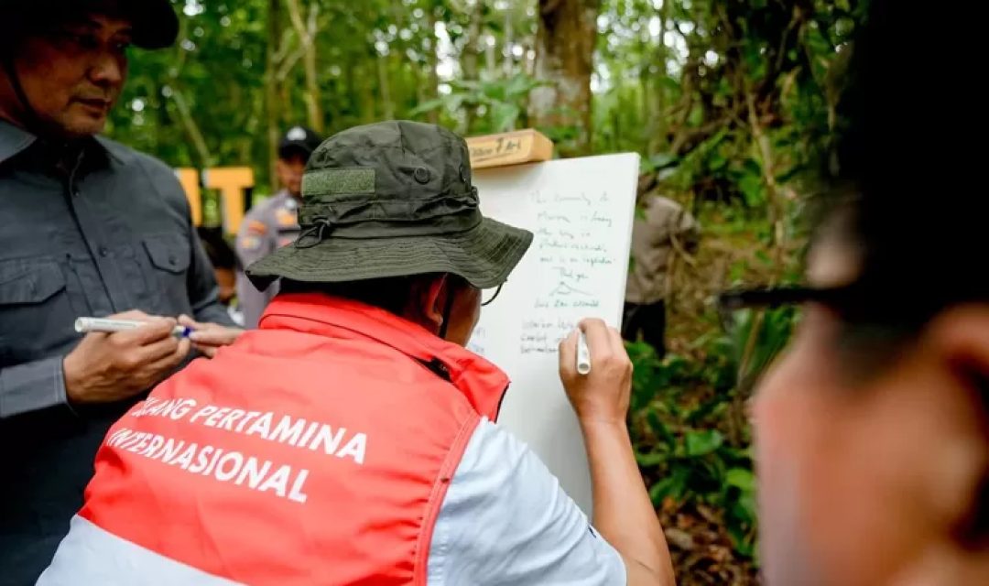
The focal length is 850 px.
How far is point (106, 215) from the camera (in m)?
1.353
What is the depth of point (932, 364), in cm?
45.8
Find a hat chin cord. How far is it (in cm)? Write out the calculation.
Pixel: (446, 311)
Opposite edges: (443, 339), (449, 281)
Apparent size = √((449 - 443)² + (339 - 281)²) = 58 px
True size ≈ 7.2 cm
Depth = focal length × true size / apparent size = 850 × 7.2 / 58 = 105.5 cm
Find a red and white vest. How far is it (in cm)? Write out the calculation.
Pixel: (298, 450)
Opposite edges: (60, 552), (507, 383)
Apparent size = √((507 - 60)² + (552 - 383)²) = 478 px
True size ≈ 47.1 cm
Depth = focal length × true size / apparent size = 850 × 47.1 / 478 = 83.8 cm
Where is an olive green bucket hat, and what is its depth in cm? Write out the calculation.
Pixel: (393, 212)
Opposite edges: (299, 214), (529, 233)
Apparent size = √((529 - 299)² + (233 - 214)²) = 231 px
True size ≈ 26.8 cm
Depth = focal length × true size / apparent size = 850 × 26.8 / 231 = 98.6 cm
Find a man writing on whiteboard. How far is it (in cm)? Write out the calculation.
Pixel: (366, 413)
Opposite edges: (45, 576), (618, 334)
Apparent size = √((618 - 45)² + (576 - 334)²) = 622 px
True size ≈ 63.7 cm
Depth = focal length × true size / apparent size = 850 × 63.7 / 622 = 87.0 cm
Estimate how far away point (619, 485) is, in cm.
101.5
